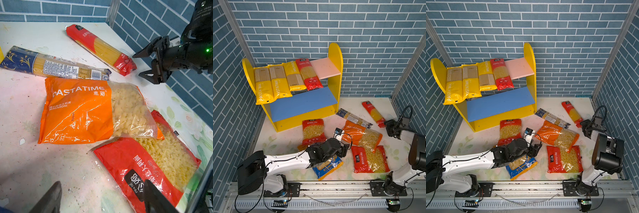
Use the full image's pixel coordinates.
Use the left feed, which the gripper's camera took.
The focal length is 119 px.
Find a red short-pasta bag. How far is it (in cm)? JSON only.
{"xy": [148, 165], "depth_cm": 24.0}
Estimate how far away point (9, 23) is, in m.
0.39
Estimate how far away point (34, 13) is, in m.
0.45
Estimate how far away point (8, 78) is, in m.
0.29
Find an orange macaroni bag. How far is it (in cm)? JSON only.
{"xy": [75, 110], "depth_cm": 25.0}
